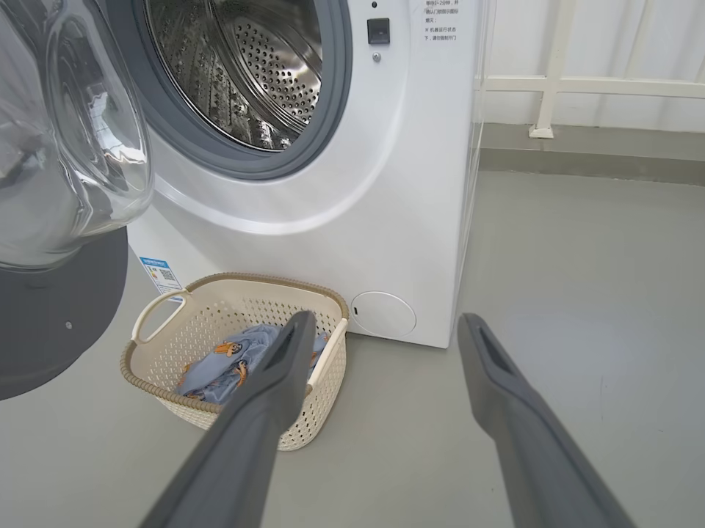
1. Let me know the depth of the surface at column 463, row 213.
The surface at column 463, row 213 appears at a camera distance of 40.1 cm.
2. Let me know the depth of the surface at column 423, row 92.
The surface at column 423, row 92 appears at a camera distance of 33.5 cm.
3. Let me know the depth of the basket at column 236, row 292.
The basket at column 236, row 292 appears at a camera distance of 60.6 cm.
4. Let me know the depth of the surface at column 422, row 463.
The surface at column 422, row 463 appears at a camera distance of 45.1 cm.
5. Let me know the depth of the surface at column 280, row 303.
The surface at column 280, row 303 appears at a camera distance of 59.1 cm.
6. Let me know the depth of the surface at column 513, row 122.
The surface at column 513, row 122 appears at a camera distance of 109.2 cm.
